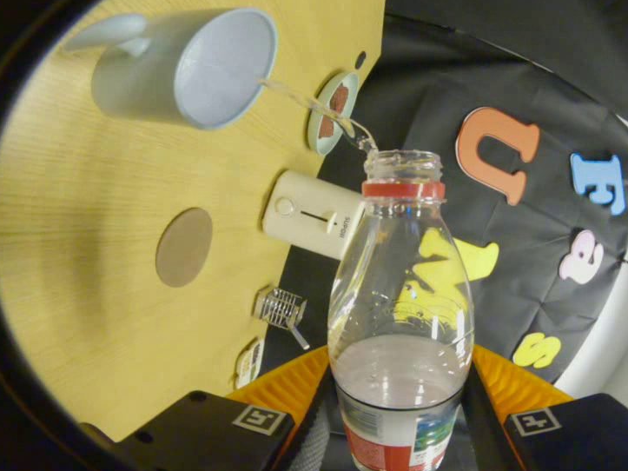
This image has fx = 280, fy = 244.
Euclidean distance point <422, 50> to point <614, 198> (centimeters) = 108.9
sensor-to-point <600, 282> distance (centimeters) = 76.4
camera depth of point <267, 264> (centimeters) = 63.0
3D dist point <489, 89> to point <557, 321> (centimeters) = 111.3
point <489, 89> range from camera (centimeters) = 70.7
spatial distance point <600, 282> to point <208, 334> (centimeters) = 146.0
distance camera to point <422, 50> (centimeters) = 72.2
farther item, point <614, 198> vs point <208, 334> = point <614, 198>
